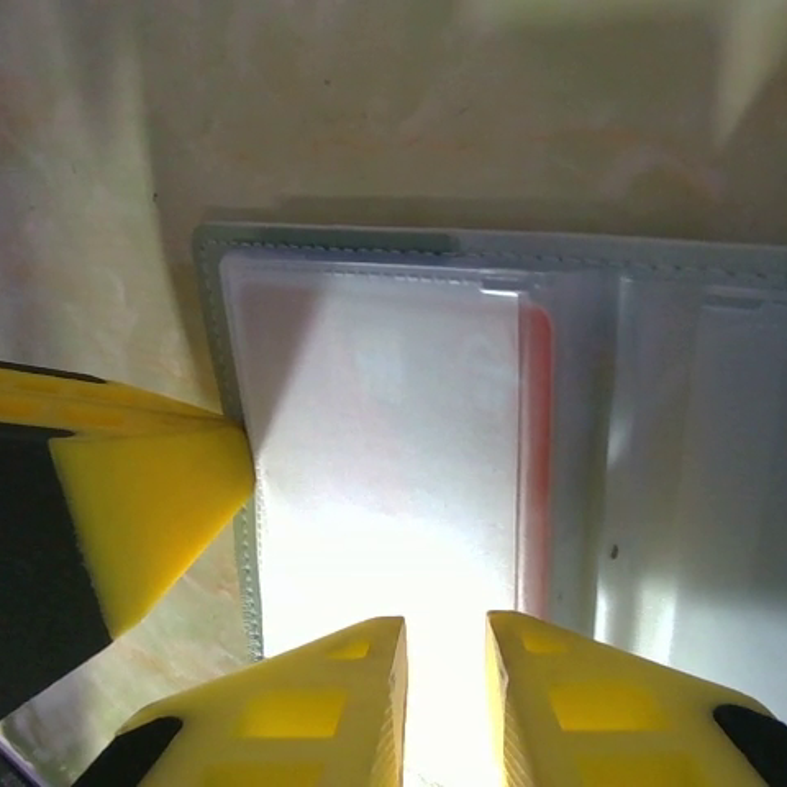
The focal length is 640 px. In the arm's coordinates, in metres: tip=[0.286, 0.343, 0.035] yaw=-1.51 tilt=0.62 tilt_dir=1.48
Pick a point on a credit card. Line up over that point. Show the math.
Credit card: pixel (536, 427)
Going straight down, the gripper lands at: (484, 604)
Offset right in the image: about 0.009 m
Offset up in the image: about 0.033 m
Image right, in the arm's axes = (cos(yaw), sin(yaw)) = (cos(-1.51), sin(-1.51)) = (0.061, -0.998)
Image up, in the arm's axes = (-sin(yaw), cos(yaw)) = (0.998, 0.061)
Move = offset right * image right + offset up * image up = 0.009 * (0.061, -0.998) + 0.033 * (0.998, 0.061) = (0.033, -0.007) m
New position = tip + move = (0.286, 0.343) + (0.033, -0.007) = (0.319, 0.336) m
Length of the move = sqrt(0.033^2 + (-0.007)^2) = 0.034 m
Lined up before moving (within 0.02 m)? 0.034 >= 0.02, so no
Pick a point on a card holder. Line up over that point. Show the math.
Card holder: pixel (397, 443)
Going straight down, the gripper lands at: (484, 604)
Offset right in the image: about -0.015 m
Offset up in the image: about 0.025 m
Image right, in the arm's axes = (cos(yaw), sin(yaw)) = (cos(-1.51), sin(-1.51)) = (0.061, -0.998)
Image up, in the arm's axes = (-sin(yaw), cos(yaw)) = (0.998, 0.061)
Move = offset right * image right + offset up * image up = -0.015 * (0.061, -0.998) + 0.025 * (0.998, 0.061) = (0.024, 0.016) m
New position = tip + move = (0.286, 0.343) + (0.024, 0.016) = (0.310, 0.359) m
Length of the move = sqrt(0.024^2 + 0.016^2) = 0.029 m
Lined up before moving (within 0.02 m)? 0.029 >= 0.02, so no
